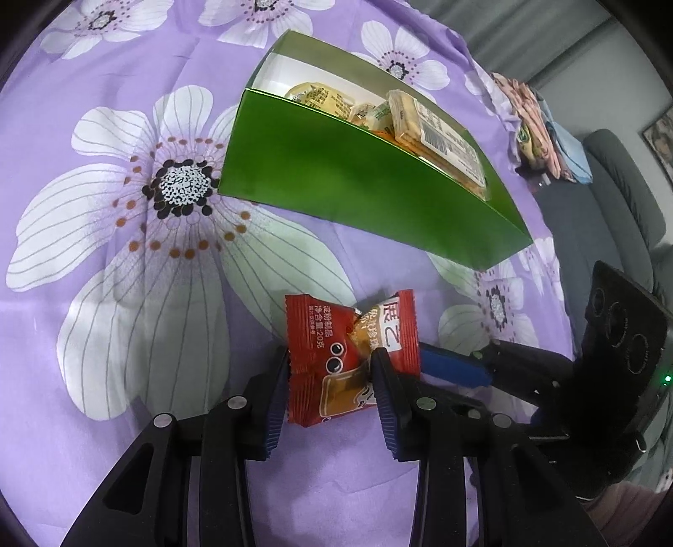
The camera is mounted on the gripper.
1. Is the distance from the camera to point <208, 351> smaller than the distance from the camera to point <443, 173>?
yes
2. What is the distance between the camera and point <185, 290>?
roughly 107 mm
3. In this image, which is closer: point <165, 219> or point <417, 127>?
point <165, 219>
4. Please tell me the depth of point <207, 262> as seen from the camera.
roughly 118 mm
5. Quick one: depth of point <310, 397>?
roughly 103 mm
6. how far between point <165, 219> and point <443, 173>
roughly 154 mm
